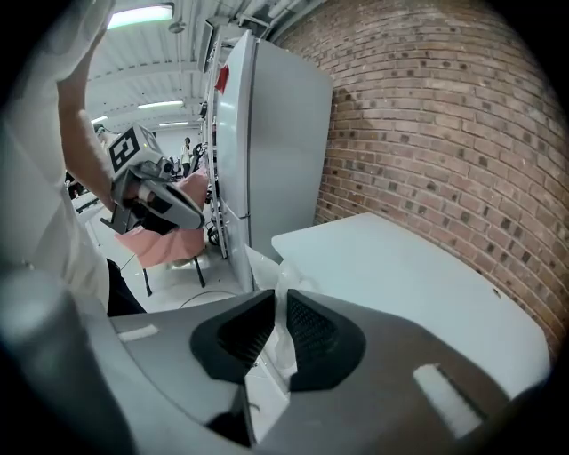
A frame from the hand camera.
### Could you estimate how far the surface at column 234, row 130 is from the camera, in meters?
0.492

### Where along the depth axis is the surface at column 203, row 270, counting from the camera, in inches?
44.8

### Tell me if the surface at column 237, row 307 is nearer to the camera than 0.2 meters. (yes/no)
Yes.

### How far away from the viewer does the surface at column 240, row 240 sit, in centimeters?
72.1

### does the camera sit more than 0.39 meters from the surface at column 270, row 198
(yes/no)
Yes.

